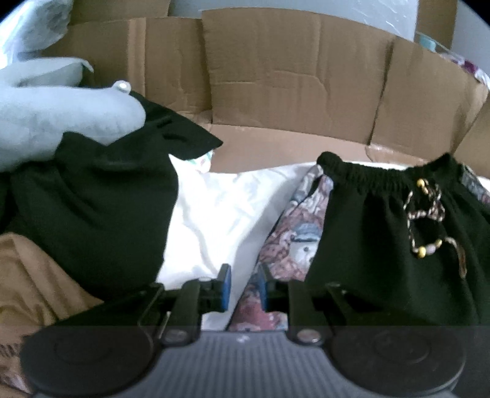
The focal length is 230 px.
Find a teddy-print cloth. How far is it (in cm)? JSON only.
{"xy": [288, 252], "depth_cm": 18.3}
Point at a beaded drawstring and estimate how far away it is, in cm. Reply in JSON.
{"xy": [436, 213], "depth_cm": 20.5}
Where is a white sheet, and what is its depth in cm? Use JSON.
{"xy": [225, 216], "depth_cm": 23.0}
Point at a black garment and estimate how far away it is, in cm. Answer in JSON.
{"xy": [364, 252], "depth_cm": 19.9}
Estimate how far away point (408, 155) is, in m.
0.346
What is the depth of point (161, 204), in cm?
18.2
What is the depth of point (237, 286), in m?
0.185
